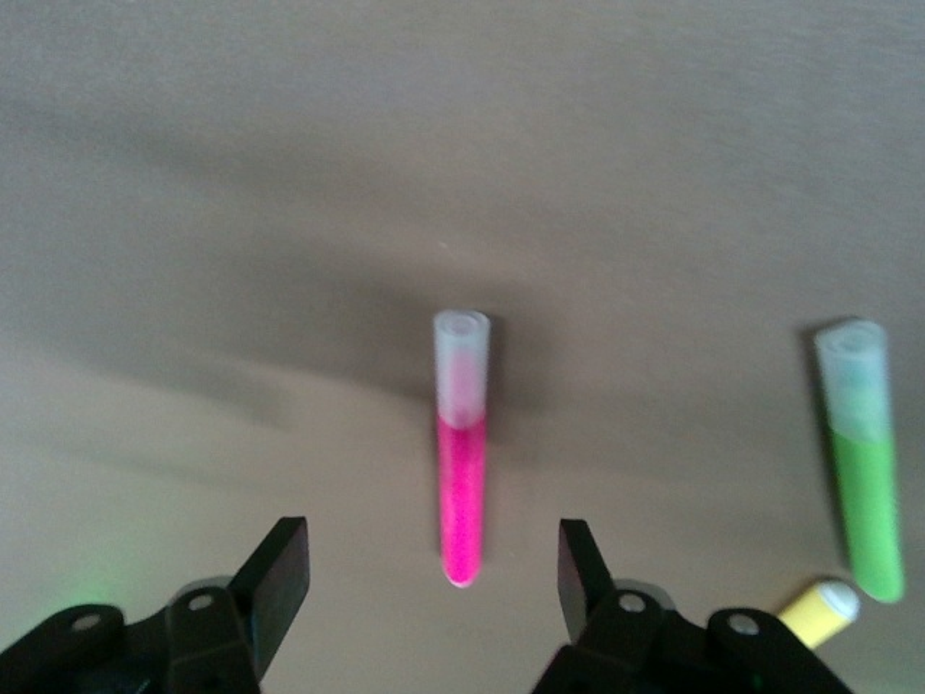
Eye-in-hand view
Depth estimate for the pink marker @ column 460, row 331, please.
(a) 0.162 meters
(b) 0.107 meters
(c) 0.071 meters
a
Determine the lateral and vertical displacement of the end effector required to align it with the pink marker @ column 460, row 331 in the gripper's frame.
(a) 0.009 meters right, then 0.068 meters up
(b) 0.009 meters right, then 0.068 meters down
a
